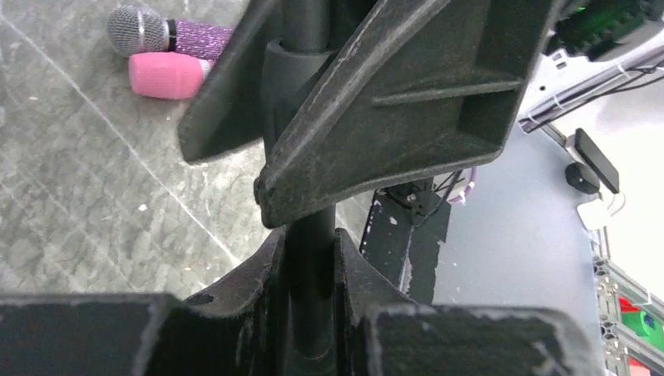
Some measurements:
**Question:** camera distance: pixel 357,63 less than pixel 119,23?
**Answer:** yes

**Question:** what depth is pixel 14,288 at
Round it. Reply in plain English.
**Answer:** I'd estimate 25 cm.

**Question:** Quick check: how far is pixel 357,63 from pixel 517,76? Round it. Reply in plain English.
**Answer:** Close to 6 cm.

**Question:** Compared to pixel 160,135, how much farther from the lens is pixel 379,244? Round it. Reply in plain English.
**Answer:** It's 9 cm deeper.

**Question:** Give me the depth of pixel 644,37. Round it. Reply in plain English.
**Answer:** Looks like 19 cm.

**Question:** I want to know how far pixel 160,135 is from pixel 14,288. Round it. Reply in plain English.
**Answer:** About 17 cm, straight-line.

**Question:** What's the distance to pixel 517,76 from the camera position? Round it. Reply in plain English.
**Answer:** 10 cm or so.

